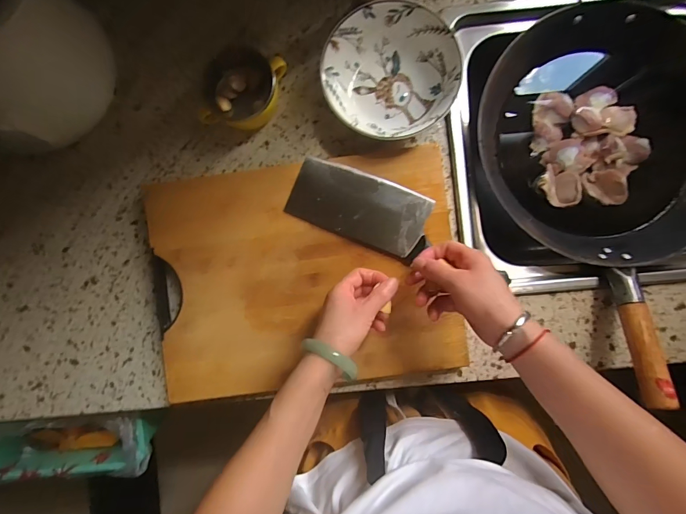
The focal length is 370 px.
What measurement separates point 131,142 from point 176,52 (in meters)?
0.142

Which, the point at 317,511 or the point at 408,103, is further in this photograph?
the point at 408,103

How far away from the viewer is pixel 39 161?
53.9 cm

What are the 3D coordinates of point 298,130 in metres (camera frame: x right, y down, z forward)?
(-0.062, -0.177, 0.521)

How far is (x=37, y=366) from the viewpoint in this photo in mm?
527

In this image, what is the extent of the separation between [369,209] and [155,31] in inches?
15.40

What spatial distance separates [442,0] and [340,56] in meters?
0.167

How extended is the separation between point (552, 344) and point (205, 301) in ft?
1.321

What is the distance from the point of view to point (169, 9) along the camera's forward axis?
0.521 metres

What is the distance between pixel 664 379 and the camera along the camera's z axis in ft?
1.375

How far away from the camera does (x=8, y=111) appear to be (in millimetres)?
429

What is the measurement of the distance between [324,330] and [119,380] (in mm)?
340

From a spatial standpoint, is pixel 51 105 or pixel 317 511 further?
pixel 51 105

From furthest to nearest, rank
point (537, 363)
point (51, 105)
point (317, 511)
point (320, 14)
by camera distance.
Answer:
point (320, 14), point (51, 105), point (317, 511), point (537, 363)

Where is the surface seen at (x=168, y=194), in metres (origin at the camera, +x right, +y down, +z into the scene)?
(-0.242, -0.087, 0.518)

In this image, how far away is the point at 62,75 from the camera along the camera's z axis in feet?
1.502

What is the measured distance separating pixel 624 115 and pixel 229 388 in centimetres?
68.3

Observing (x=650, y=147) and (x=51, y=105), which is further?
(x=650, y=147)

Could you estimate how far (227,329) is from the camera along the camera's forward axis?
0.488 m

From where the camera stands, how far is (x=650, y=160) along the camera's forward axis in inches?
21.35

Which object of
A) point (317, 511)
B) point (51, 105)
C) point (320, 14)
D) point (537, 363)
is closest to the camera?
point (537, 363)

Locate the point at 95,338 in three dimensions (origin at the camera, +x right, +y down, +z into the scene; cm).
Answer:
(-34.7, 11.4, 52.6)

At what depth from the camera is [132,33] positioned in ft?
1.702
